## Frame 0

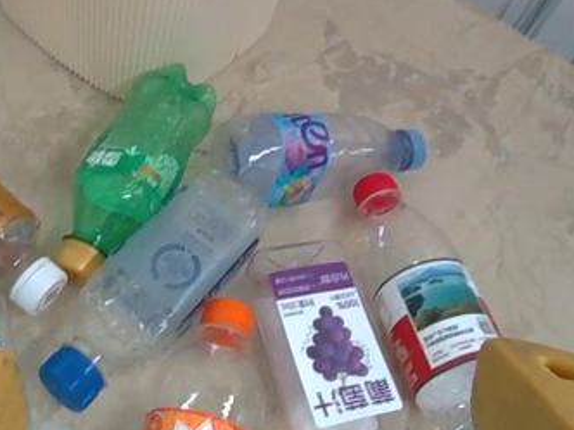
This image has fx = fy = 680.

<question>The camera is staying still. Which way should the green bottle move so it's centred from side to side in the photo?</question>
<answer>Right</answer>
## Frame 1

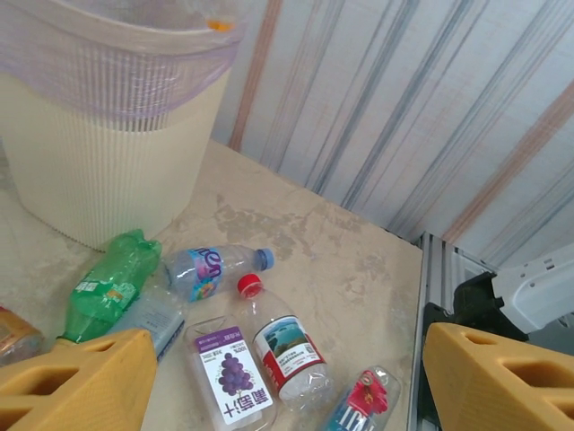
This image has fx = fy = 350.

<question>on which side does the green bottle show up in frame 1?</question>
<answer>Left</answer>
